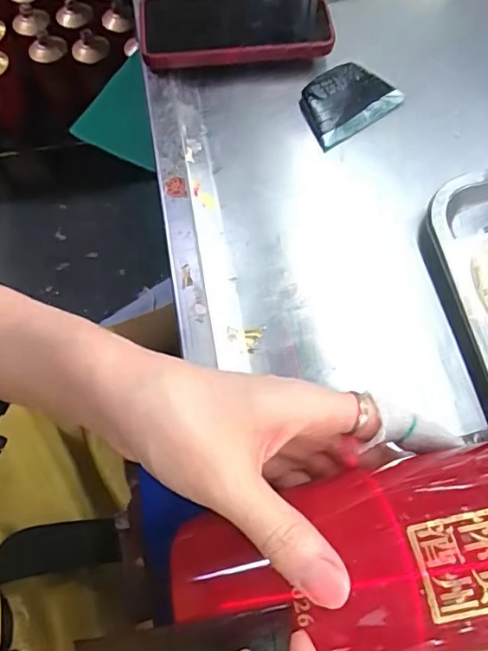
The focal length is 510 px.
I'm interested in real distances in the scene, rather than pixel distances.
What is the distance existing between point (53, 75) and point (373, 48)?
2.364ft

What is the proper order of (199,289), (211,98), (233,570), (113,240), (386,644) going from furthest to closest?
(113,240) > (211,98) > (199,289) > (233,570) > (386,644)

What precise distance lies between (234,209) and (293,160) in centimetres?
6.8

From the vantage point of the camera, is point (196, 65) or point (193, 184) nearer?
point (193, 184)

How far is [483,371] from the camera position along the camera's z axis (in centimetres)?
34.6

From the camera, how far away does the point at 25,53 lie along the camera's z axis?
995mm

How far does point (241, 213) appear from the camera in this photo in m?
0.40

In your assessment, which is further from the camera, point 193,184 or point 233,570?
point 193,184

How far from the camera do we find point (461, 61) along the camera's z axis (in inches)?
23.40

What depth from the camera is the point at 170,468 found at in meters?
0.19

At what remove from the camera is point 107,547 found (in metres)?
0.36

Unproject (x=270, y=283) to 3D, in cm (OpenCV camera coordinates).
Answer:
(2.0, -3.1, 37.6)

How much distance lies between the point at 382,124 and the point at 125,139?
1.385ft

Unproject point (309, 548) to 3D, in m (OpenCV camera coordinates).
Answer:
(0.024, 0.083, 0.190)

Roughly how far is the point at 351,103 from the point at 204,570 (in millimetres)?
383

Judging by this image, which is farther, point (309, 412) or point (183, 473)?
point (309, 412)

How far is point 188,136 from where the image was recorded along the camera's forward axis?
42.1 centimetres

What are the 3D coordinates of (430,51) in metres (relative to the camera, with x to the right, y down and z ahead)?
(0.219, -0.322, 0.596)

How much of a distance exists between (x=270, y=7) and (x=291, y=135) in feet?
0.53

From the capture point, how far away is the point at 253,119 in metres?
0.43

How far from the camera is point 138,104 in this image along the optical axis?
738mm

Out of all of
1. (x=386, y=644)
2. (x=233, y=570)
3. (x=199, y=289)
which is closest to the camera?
(x=386, y=644)

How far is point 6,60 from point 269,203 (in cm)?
85.5
